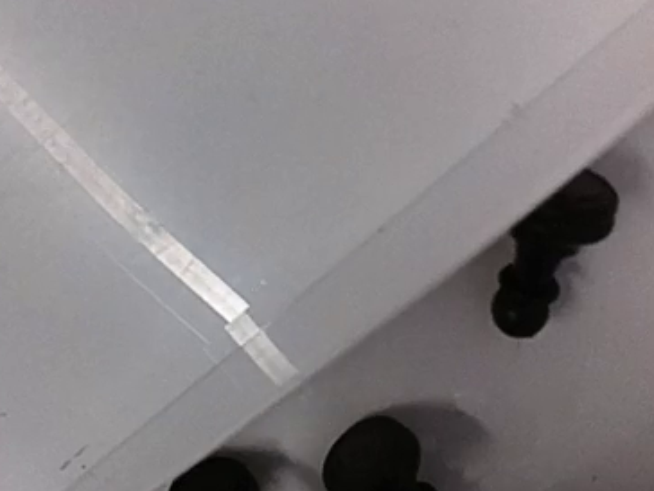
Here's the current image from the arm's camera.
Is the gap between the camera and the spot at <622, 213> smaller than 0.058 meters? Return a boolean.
false
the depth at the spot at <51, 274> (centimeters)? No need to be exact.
10 centimeters
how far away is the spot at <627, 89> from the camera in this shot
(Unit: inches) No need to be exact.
3 inches
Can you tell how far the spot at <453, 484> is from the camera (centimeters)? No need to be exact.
10 centimeters
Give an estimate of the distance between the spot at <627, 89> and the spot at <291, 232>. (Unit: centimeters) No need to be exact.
5 centimeters
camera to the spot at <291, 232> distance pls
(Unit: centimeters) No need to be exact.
9 centimeters
